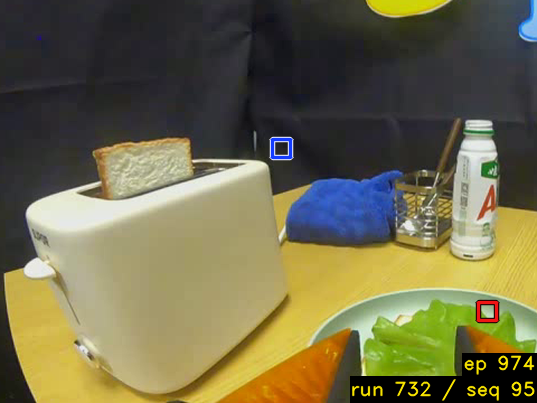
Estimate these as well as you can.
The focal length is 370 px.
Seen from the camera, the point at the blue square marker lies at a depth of 110.0 cm.
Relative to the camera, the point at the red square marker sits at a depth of 27.8 cm.
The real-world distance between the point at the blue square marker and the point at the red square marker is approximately 89.0 cm.
